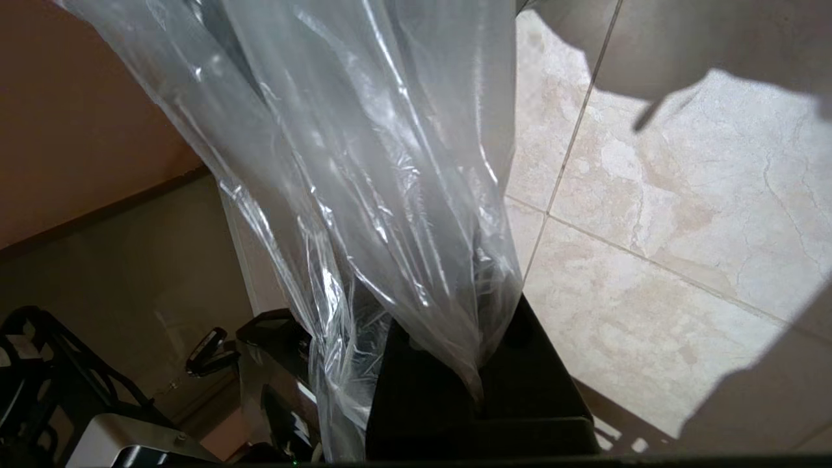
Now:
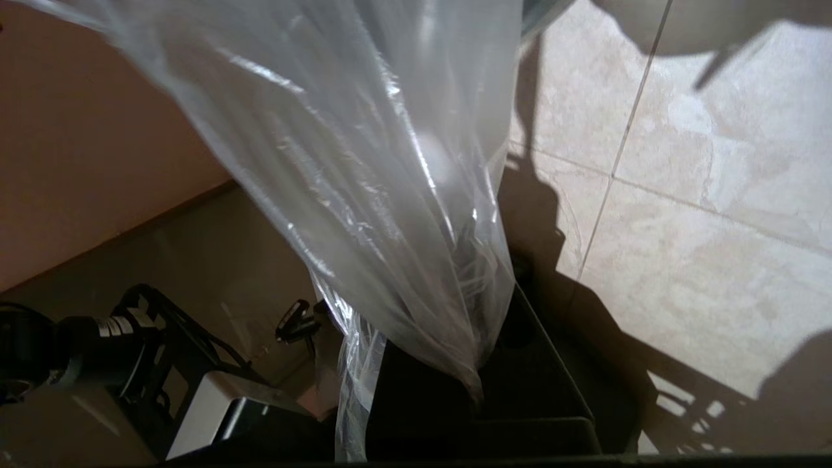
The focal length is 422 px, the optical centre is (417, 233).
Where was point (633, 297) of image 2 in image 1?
[565, 333]
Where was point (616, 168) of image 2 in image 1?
[551, 206]
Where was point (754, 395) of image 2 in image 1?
[675, 434]
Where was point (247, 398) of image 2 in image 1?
[141, 445]
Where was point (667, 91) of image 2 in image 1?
[601, 134]
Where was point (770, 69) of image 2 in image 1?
[696, 124]
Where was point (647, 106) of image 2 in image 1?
[581, 148]
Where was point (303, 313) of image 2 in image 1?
[219, 342]
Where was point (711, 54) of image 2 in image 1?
[645, 103]
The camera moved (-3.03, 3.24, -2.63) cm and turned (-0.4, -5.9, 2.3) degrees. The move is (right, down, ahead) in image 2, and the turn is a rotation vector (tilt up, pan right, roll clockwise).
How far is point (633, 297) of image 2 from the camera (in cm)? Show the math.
In image 1: (565, 333)
Lens distortion: small
With the camera's turn undone = (565, 333) rotated by (0.4, 5.9, -2.3) degrees = (620, 327)
Parallax in y = 327 - 297 = 30 px
Pixels from centre = 327 - 233 = 94 px
Depth = (focal length * move down - pixels from centre * move ahead) / parallax = (422 * 3.24 - 94 * (-2.63)) / 30 = (1367.28 - (-247.22)) / 30 = 1614.5 / 30 = 53.8 cm
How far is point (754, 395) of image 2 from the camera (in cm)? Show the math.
In image 1: (675, 434)
Lens distortion: small
With the camera's turn undone = (675, 434) rotated by (0.4, 5.9, -2.3) degrees = (747, 433)
Parallax in y = 433 - 395 = 38 px
Pixels from centre = 433 - 233 = 200 px
Depth = (focal length * move down - pixels from centre * move ahead) / parallax = (422 * 3.24 - 200 * (-2.63)) / 38 = (1367.28 - (-526)) / 38 = 1893.28 / 38 = 49.8 cm
